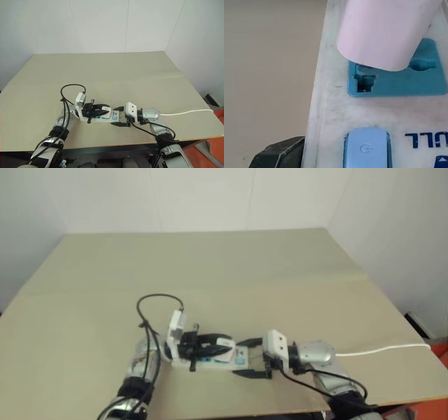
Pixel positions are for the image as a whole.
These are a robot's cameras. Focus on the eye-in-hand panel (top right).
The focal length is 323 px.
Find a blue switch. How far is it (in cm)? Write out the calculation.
Position in the image: (364, 159)
Opposite edges: (343, 159), (390, 159)
Size in pixels = 390 − 343 = 47 px
Physical size ≈ 1.2 cm
Depth = focal length × physical size / size in pixels = 323 × 1.2 / 47 = 8.2 cm
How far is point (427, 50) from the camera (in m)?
0.115
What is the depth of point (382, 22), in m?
0.087
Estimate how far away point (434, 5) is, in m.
0.083
